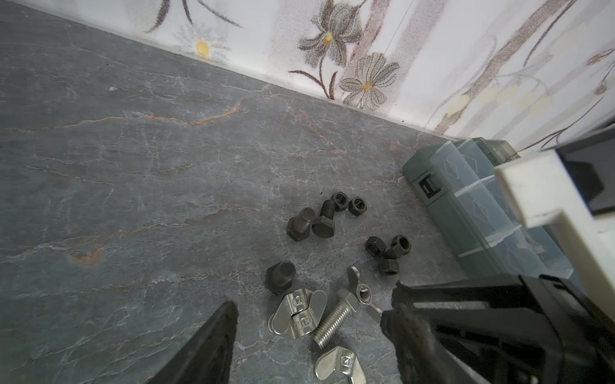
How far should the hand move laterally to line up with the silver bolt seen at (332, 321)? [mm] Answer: 18mm to the right.
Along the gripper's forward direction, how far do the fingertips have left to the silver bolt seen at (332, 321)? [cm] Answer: 6.1cm.
